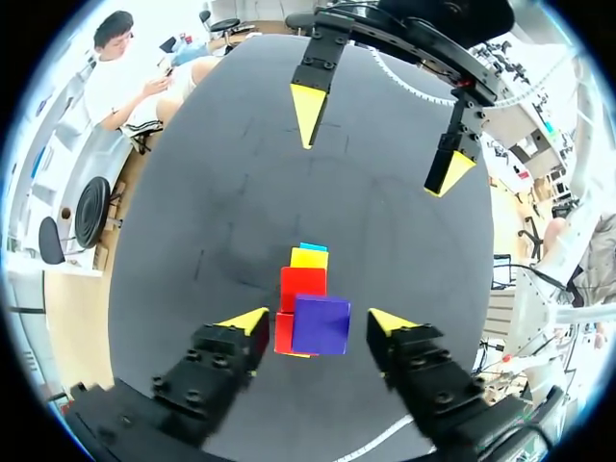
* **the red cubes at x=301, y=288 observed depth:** 5.3 inches
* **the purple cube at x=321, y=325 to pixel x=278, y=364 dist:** 7.3 inches
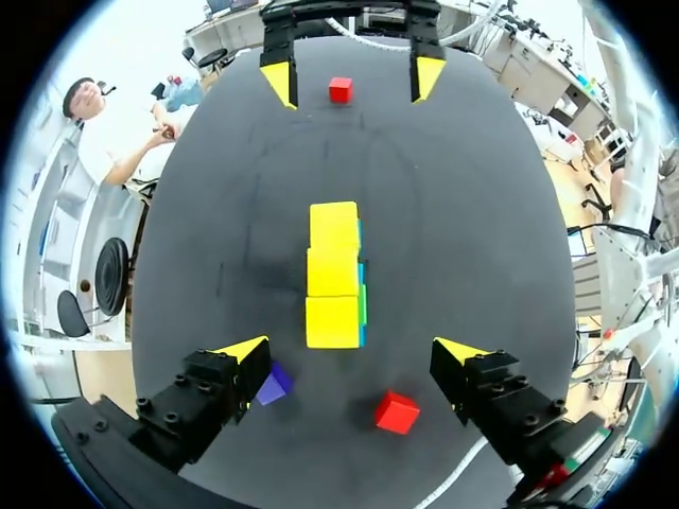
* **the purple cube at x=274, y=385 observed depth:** 6.8 inches
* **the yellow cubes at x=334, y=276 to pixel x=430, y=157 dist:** 8.7 inches
